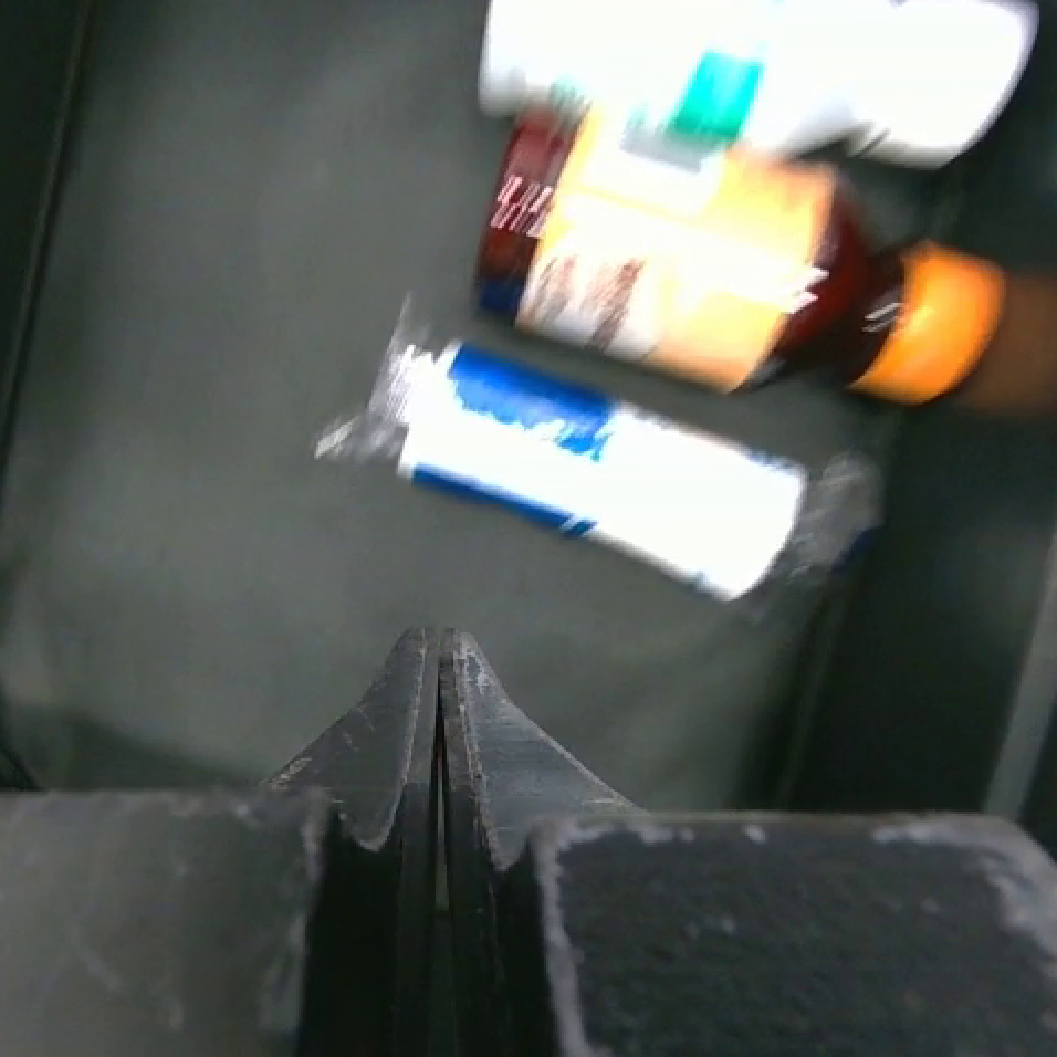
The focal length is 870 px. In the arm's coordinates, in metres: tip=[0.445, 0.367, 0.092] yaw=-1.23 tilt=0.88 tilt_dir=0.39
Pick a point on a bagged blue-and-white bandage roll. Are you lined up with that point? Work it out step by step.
Bagged blue-and-white bandage roll: pixel (724, 514)
Where the gripper would land if it went straight down: (463, 617)
Error right in the image ≈ 0.056 m
Error up in the image ≈ 0.025 m
Image right, in the arm's axes = (cos(yaw), sin(yaw)) = (cos(-1.23), sin(-1.23)) = (0.334, -0.942)
Image up, in the arm's axes = (-sin(yaw), cos(yaw)) = (0.942, 0.334)
Move = error right × image right + error up × image up = 0.056 × (0.334, -0.942) + 0.025 × (0.942, 0.334) = (0.042, -0.044) m
New position = tip + move = (0.445, 0.367) + (0.042, -0.044) = (0.487, 0.323) m
Length of the move = √(0.042² + (-0.044)²) = 0.061 m
Lined up (within 0.02 m)? 0.061 ≥ 0.02, so no
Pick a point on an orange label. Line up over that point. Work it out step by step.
Orange label: pixel (675, 259)
Where the gripper would land if it went straight down: (463, 617)
Error right in the image ≈ 0.043 m
Error up in the image ≈ 0.072 m
Image right, in the arm's axes = (cos(yaw), sin(yaw)) = (cos(-1.23), sin(-1.23)) = (0.334, -0.942)
Image up, in the arm's axes = (-sin(yaw), cos(yaw)) = (0.942, 0.334)
Move = error right × image right + error up × image up = 0.043 × (0.334, -0.942) + 0.072 × (0.942, 0.334) = (0.082, -0.016) m
New position = tip + move = (0.445, 0.367) + (0.082, -0.016) = (0.527, 0.351) m
Length of the move = √(0.082² + (-0.016)²) = 0.084 m
Already lined up (within 0.02 m)? 0.084 ≥ 0.02, so no
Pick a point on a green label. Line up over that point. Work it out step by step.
Green label: pixel (724, 87)
Where the gripper would land if it went straight down: (463, 617)
Error right in the image ≈ 0.053 m
Error up in the image ≈ 0.105 m
Image right, in the arm's axes = (cos(yaw), sin(yaw)) = (cos(-1.23), sin(-1.23)) = (0.334, -0.942)
Image up, in the arm's axes = (-sin(yaw), cos(yaw)) = (0.942, 0.334)
Move = error right × image right + error up × image up = 0.053 × (0.334, -0.942) + 0.105 × (0.942, 0.334) = (0.117, -0.015) m
New position = tip + move = (0.445, 0.367) + (0.117, -0.015) = (0.562, 0.352) m
Length of the move = √(0.117² + (-0.015)²) = 0.118 m
Already lined up (within 0.02 m)? 0.118 ≥ 0.02, so no
